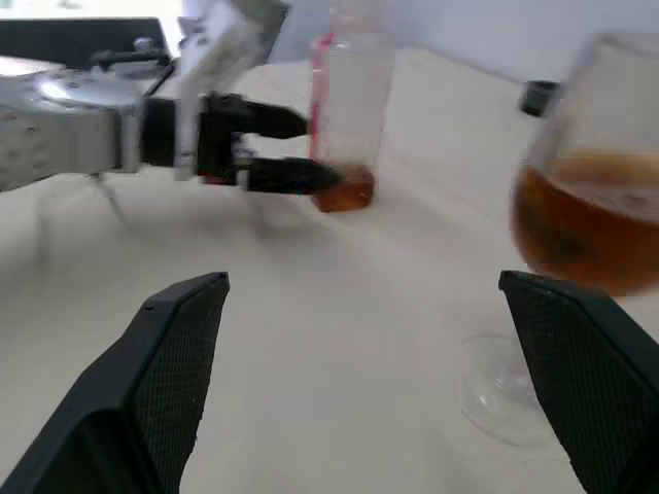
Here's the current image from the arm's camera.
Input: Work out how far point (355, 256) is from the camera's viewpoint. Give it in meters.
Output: 0.308 meters
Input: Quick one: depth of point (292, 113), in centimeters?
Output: 34.9 centimeters
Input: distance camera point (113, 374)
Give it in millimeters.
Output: 60 millimeters
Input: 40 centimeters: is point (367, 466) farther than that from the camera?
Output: no
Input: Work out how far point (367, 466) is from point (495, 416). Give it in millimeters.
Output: 76 millimeters
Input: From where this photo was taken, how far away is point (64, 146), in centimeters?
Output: 25.3 centimeters
